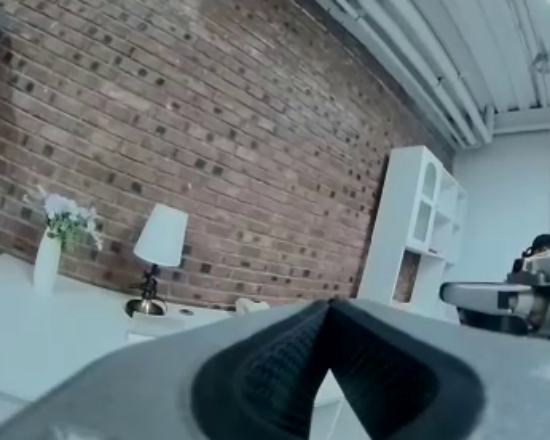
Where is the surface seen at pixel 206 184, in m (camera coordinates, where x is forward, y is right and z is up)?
(1.033, -0.294, 0.148)

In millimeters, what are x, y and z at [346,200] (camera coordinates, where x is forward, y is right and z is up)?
(1424, 436, 119)

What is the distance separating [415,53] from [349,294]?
171.7 centimetres

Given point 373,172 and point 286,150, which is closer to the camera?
point 286,150

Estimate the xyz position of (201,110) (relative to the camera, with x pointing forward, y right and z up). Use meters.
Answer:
(0.975, -0.328, 0.454)

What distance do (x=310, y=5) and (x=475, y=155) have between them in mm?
2211

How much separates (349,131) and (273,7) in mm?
859

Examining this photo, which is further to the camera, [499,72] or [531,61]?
[499,72]

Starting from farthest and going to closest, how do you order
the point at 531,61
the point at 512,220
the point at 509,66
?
the point at 512,220, the point at 509,66, the point at 531,61

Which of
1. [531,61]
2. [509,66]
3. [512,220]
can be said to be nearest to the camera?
[531,61]

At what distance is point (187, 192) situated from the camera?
3.287ft

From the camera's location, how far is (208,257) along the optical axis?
1075 mm

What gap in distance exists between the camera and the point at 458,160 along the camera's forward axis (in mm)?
2066

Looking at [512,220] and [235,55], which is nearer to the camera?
[235,55]

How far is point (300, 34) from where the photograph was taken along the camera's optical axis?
44.14 inches

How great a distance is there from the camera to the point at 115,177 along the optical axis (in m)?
0.867

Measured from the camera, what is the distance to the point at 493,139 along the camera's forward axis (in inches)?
70.22

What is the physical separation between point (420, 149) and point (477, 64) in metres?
1.169

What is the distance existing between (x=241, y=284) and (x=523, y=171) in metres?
2.630

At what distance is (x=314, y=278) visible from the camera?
53.95 inches

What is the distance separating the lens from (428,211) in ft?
4.484

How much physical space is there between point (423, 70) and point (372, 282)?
5.075 feet

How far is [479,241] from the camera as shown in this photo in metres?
1.744
